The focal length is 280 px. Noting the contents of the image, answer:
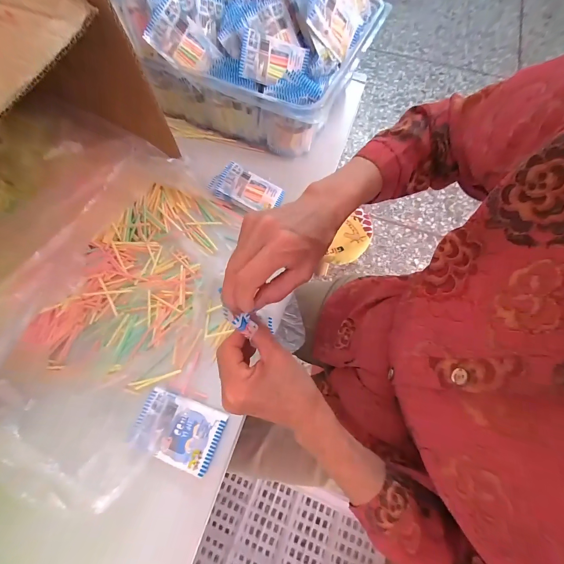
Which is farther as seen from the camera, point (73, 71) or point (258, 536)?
point (258, 536)

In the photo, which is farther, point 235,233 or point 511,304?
point 235,233

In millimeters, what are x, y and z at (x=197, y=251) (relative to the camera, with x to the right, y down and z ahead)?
(-135, -48, 449)

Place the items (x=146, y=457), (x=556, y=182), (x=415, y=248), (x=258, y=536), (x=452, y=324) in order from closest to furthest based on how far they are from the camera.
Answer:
(x=556, y=182) < (x=452, y=324) < (x=146, y=457) < (x=258, y=536) < (x=415, y=248)

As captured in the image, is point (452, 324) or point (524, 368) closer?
point (524, 368)

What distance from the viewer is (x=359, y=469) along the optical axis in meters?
0.25

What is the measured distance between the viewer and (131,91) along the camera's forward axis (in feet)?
1.21

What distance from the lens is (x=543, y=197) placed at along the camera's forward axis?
7.85 inches

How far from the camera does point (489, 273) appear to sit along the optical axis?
9.27 inches

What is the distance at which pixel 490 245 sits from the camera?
0.763 feet

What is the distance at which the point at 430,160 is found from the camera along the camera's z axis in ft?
1.04

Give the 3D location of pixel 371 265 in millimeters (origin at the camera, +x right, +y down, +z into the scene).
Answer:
(370, -68, 1170)

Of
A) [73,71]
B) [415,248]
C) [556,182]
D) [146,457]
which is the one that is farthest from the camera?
[415,248]

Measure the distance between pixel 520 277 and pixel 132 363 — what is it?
43.4 centimetres

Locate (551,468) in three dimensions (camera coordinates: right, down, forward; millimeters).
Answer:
(167, 115, 175)

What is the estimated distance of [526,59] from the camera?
178.2 centimetres

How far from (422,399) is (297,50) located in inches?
20.40

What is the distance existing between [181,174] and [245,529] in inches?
28.04

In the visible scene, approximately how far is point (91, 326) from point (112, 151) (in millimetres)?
259

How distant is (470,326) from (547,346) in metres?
0.06

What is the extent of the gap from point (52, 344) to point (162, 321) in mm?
143

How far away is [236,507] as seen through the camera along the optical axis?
1.988ft

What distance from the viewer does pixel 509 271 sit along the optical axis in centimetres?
22.1
